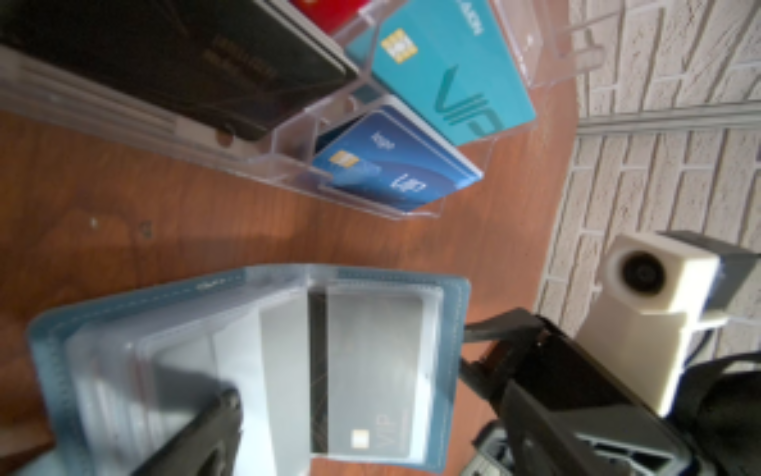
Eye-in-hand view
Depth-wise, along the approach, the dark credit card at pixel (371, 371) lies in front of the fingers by 2 cm.
